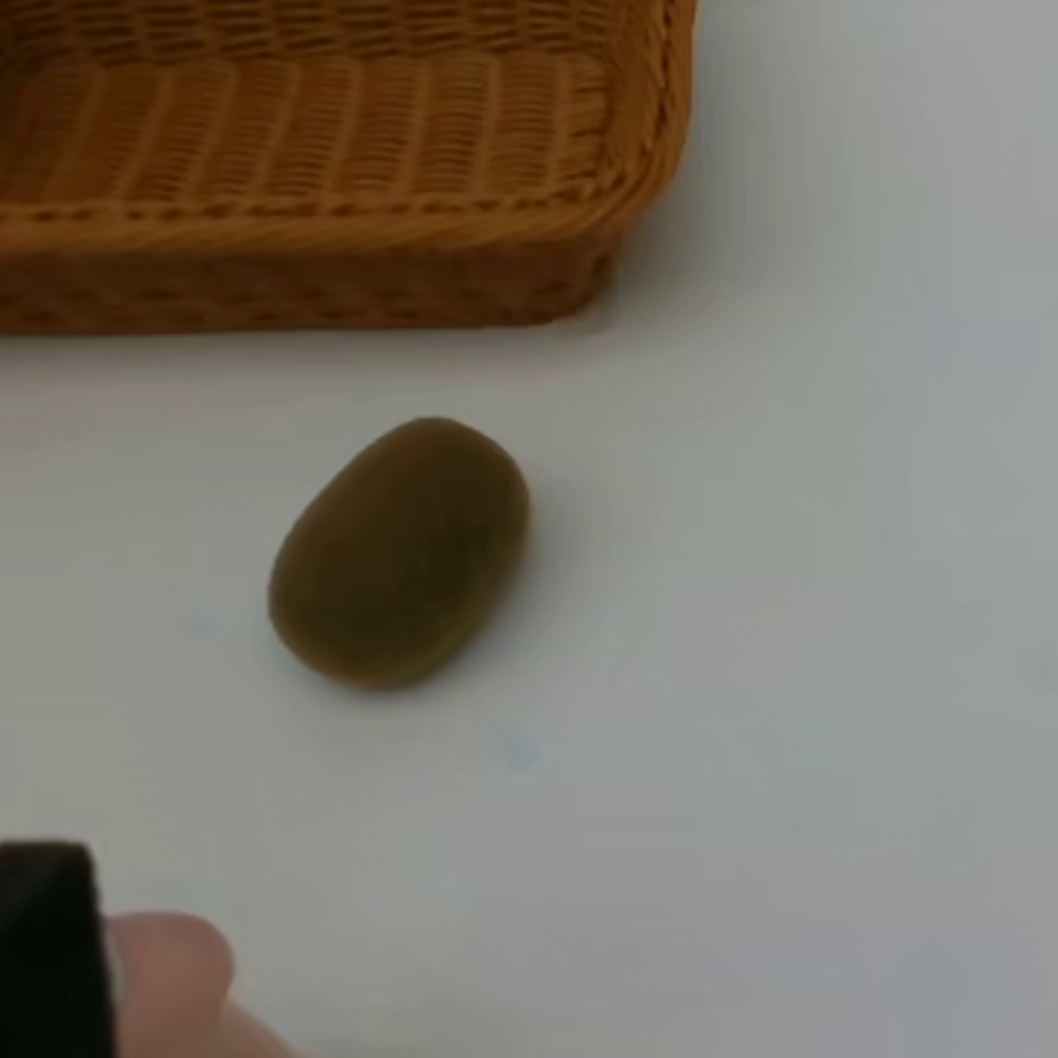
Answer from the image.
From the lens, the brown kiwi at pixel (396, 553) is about 45.5 centimetres away.
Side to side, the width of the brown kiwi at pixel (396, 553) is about 8.0 centimetres.
